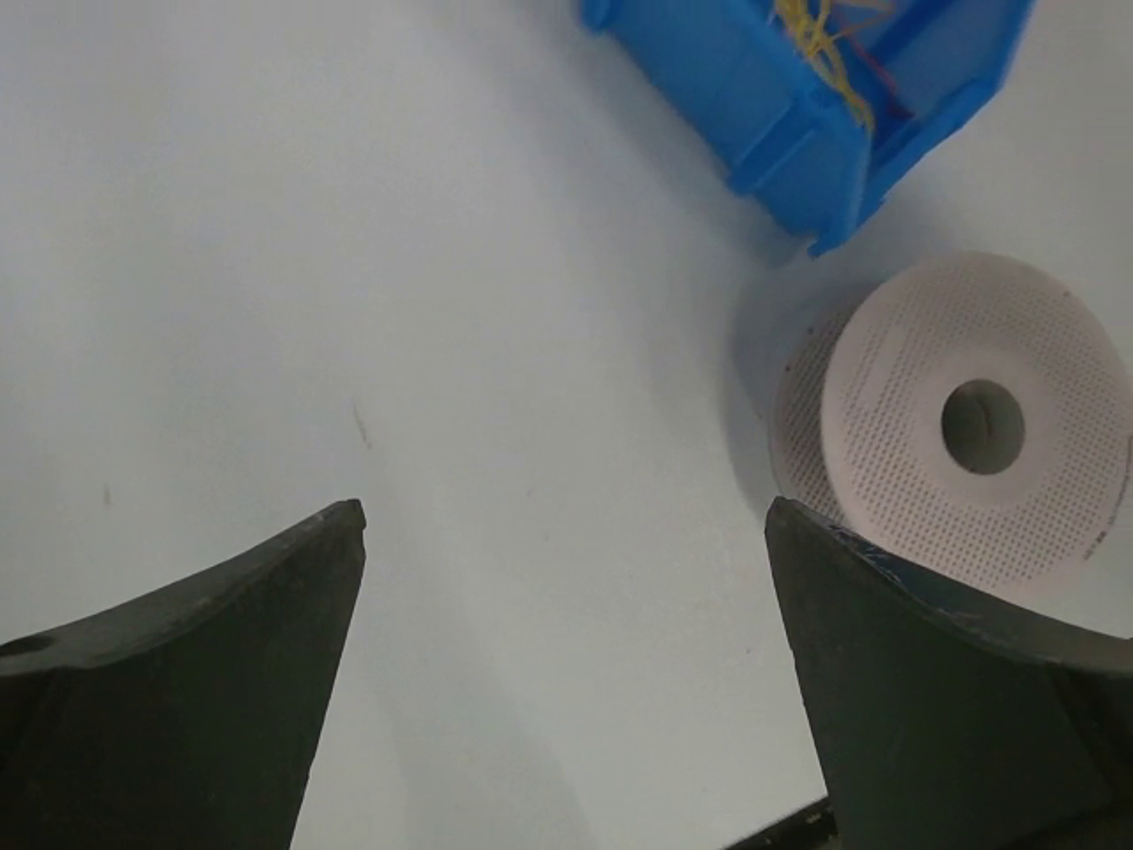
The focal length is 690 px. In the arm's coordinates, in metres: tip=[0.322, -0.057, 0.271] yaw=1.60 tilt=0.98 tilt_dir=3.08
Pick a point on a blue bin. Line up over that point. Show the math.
Blue bin: pixel (926, 66)
Where the gripper would land: (507, 501)
Offset right in the picture ≈ 0.258 m
Offset up in the picture ≈ 0.269 m
Picture right, in the arm's axes = (cos(yaw), sin(yaw)) = (cos(1.60), sin(1.60)) = (-0.029, 1.000)
Picture up, in the arm's axes = (-sin(yaw), cos(yaw)) = (-1.000, -0.029)
Move = offset right × picture right + offset up × picture up = 0.258 × (-0.029, 1.000) + 0.269 × (-1.000, -0.029) = (-0.276, 0.250) m
Target = tip + move = (0.322, -0.057) + (-0.276, 0.250) = (0.046, 0.193) m
Length of the move = √((-0.276)² + 0.250²) = 0.372 m
Lined up already (within 0.02 m)? 0.372 ≥ 0.02, so no
